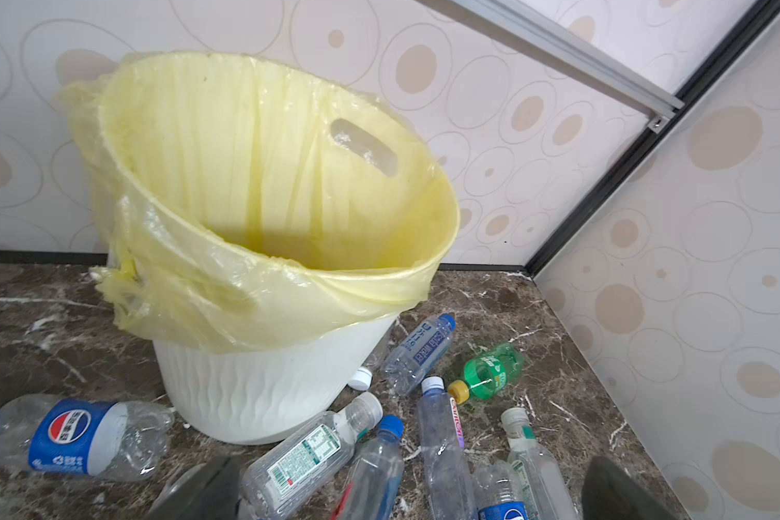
Quick check: fingertips to the Pepsi-labelled bottle located at 47,431, along the approach axis, how far, in meters?

Approximately 0.146 metres.

Depth of the pale yellow bag located at 275,205 from the viewer, in meters?

It's roughly 0.438 metres from the lens.

My fingers vs the blue cap located at 392,423: how far apart, left to right, in meters?

It comes to 0.019 metres to the left.

In this wrist-cam shot, is the Pepsi-labelled bottle located at 47,431 right of the fingers? Reply YES or NO.

NO

